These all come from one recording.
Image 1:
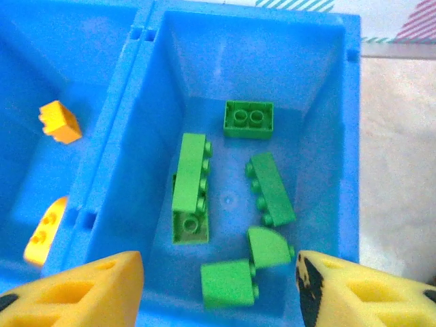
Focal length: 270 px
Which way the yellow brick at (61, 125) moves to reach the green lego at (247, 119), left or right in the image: right.
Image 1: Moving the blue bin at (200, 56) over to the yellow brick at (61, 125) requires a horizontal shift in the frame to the left.
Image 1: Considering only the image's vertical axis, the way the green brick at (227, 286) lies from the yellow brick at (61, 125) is down.
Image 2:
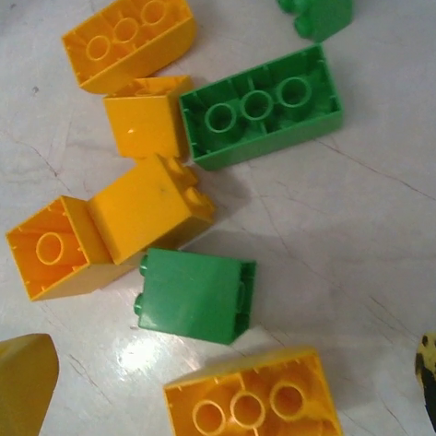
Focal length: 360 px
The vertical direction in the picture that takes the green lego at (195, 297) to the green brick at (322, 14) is up.
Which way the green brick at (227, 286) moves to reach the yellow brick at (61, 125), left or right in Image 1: left.
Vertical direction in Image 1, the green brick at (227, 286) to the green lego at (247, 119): up.
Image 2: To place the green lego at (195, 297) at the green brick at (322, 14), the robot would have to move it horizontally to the right in the image.
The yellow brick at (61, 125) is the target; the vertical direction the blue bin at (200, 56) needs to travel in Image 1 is down.
